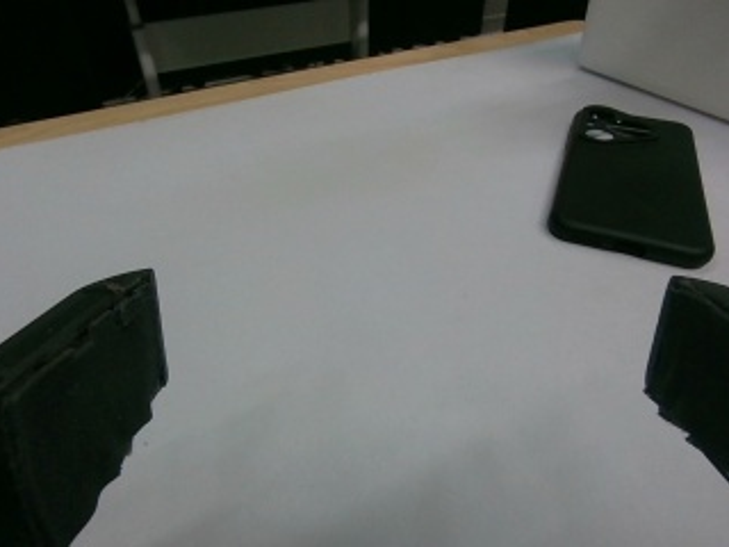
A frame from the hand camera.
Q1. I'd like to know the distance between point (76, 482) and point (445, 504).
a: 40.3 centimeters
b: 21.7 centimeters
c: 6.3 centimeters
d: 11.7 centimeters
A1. d

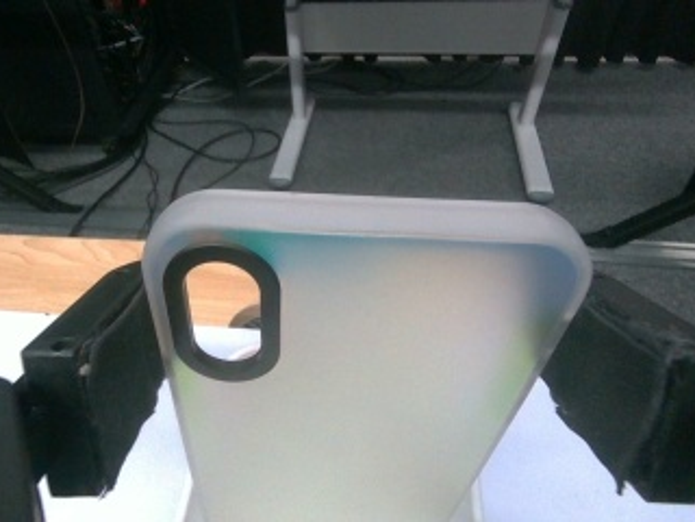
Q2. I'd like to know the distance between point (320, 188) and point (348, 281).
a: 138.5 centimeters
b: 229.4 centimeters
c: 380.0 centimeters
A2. a

